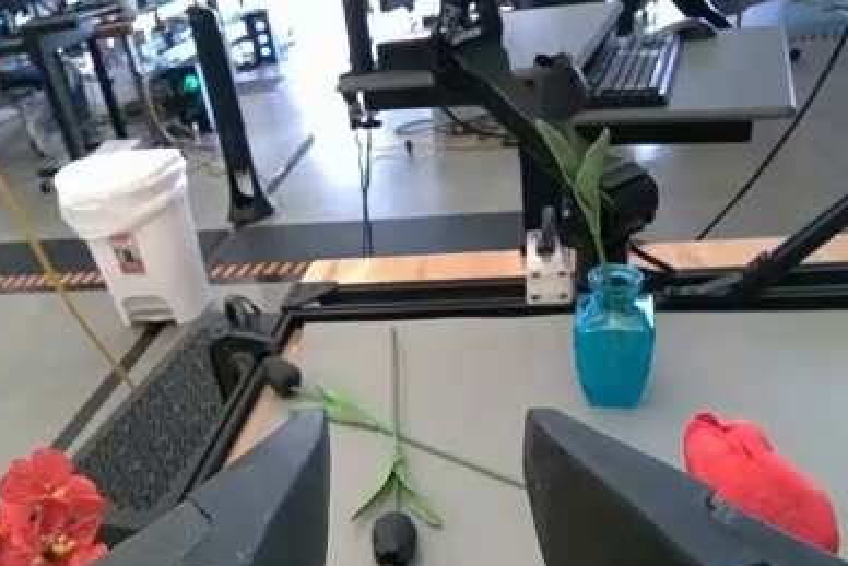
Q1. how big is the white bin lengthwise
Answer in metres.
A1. approximately 0.61 m

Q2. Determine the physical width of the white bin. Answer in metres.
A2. approximately 0.37 m

